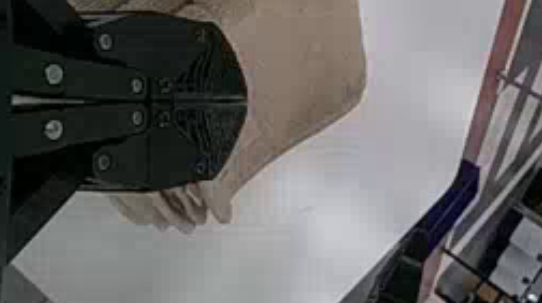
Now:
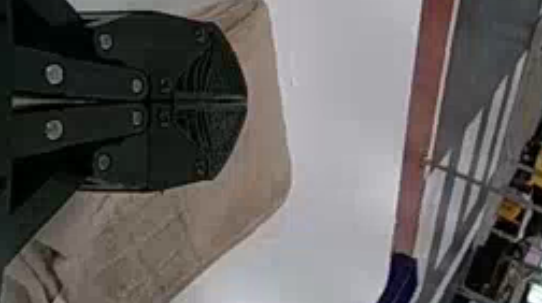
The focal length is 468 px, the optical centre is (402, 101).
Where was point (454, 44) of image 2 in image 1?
out of view
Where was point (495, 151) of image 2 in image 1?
out of view
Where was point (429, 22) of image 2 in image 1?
out of view
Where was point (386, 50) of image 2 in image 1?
out of view
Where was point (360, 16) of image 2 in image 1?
out of view
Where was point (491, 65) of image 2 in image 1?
out of view
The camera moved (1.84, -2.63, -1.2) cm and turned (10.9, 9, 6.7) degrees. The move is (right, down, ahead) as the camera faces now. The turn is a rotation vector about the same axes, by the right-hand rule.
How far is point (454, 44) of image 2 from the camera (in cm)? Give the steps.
In image 1: out of view, so can't triangulate
Depth ≈ 373.0 cm
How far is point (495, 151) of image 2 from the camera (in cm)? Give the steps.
In image 1: out of view, so can't triangulate
Depth ≈ 678.9 cm
